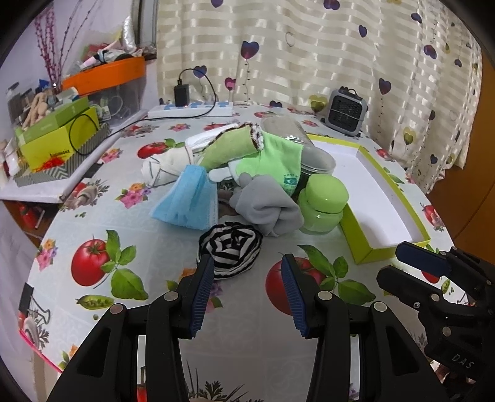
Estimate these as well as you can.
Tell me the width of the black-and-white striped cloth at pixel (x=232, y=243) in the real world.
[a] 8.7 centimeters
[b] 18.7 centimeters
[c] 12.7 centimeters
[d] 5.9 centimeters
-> [d] 5.9 centimeters
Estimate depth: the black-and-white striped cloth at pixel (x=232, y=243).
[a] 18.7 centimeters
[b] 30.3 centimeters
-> [a] 18.7 centimeters
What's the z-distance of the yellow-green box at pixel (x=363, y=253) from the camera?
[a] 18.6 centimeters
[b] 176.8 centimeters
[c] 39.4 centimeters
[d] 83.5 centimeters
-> [a] 18.6 centimeters
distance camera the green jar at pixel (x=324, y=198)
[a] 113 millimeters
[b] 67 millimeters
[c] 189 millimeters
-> [c] 189 millimeters
